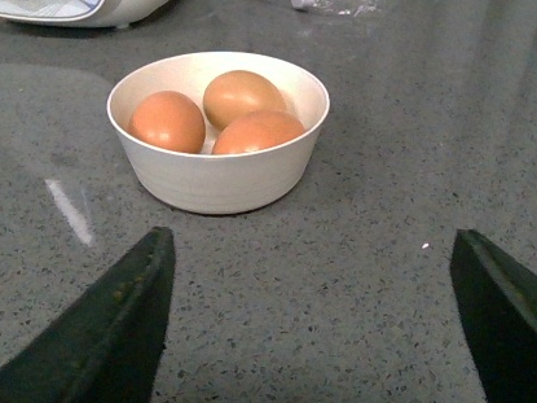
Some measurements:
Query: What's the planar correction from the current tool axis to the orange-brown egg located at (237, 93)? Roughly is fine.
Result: left: 23 millimeters, down: 64 millimeters
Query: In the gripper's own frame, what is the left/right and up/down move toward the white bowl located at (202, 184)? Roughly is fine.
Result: left: 37 millimeters, down: 78 millimeters
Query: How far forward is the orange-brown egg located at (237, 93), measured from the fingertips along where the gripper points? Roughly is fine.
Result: about 194 millimeters
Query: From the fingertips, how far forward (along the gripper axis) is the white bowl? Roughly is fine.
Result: about 124 millimeters
